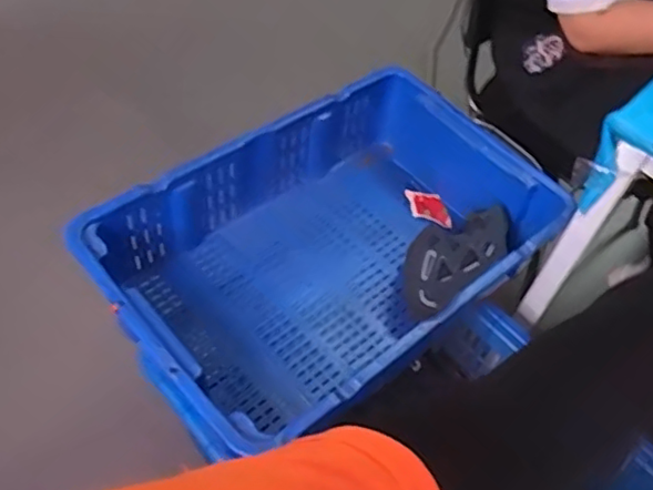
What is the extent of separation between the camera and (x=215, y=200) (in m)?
1.088

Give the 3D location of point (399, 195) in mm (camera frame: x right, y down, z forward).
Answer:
(132, -89, 1211)

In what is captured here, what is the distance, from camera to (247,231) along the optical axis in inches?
44.34

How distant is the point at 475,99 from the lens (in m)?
1.349

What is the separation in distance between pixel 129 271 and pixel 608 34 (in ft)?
2.800

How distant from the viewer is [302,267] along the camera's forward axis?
109.8cm

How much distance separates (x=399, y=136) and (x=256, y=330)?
52.3 centimetres

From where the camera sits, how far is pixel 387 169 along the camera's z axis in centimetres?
130.2

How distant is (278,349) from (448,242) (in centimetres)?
30.7

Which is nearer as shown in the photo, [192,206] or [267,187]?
[192,206]

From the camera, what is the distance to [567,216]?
1.012 meters

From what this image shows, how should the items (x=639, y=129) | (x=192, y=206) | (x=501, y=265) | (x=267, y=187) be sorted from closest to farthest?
(x=639, y=129) < (x=501, y=265) < (x=192, y=206) < (x=267, y=187)

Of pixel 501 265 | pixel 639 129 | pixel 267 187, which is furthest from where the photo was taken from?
pixel 267 187

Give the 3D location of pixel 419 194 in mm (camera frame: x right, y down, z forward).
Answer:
(168, -91, 1212)

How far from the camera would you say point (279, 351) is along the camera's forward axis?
3.285 feet

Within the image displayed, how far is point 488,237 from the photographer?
1064 mm

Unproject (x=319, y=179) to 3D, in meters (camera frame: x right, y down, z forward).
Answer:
(-0.012, -0.121, 1.236)

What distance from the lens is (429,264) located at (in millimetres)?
1011

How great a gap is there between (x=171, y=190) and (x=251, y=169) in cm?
15.8

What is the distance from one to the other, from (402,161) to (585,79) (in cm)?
36.5

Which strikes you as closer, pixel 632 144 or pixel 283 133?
pixel 632 144

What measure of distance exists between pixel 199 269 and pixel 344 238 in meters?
0.248

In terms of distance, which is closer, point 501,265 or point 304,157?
point 501,265
